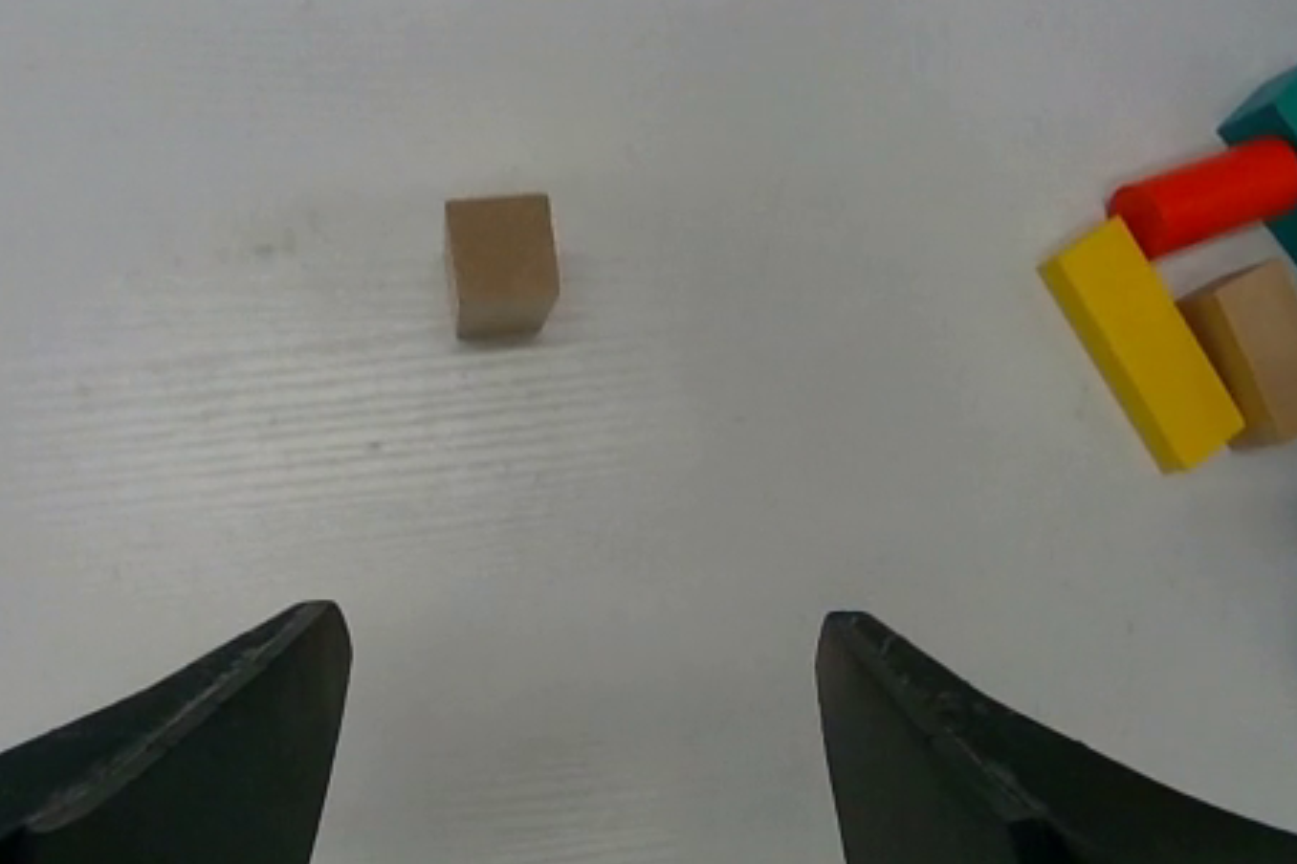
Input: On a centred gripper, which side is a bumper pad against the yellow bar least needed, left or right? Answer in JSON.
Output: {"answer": "left"}
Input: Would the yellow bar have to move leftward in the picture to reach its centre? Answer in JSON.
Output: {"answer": "yes"}
